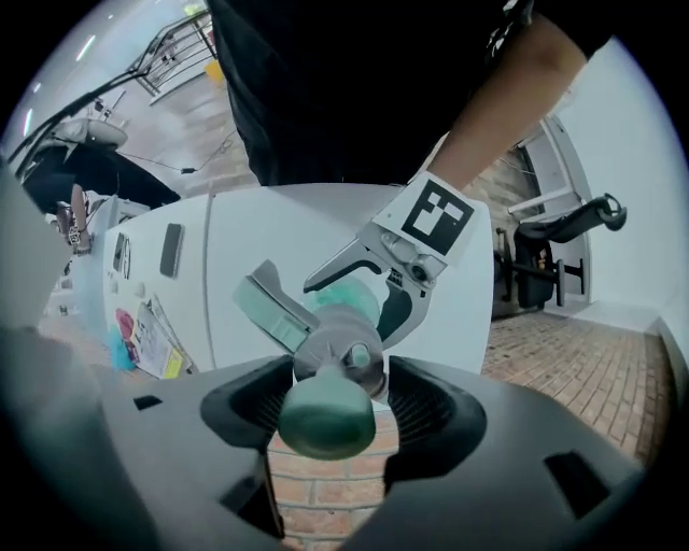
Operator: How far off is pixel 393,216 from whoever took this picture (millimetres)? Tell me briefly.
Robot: I'd say 134 mm.
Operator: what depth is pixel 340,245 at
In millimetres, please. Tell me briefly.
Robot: 362 mm from the camera.
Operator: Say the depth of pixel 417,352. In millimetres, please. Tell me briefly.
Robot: It's roughly 371 mm from the lens.
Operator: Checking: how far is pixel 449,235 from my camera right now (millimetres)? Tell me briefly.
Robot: Approximately 129 mm.
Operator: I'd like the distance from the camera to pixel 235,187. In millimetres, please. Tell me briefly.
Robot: 1096 mm from the camera.
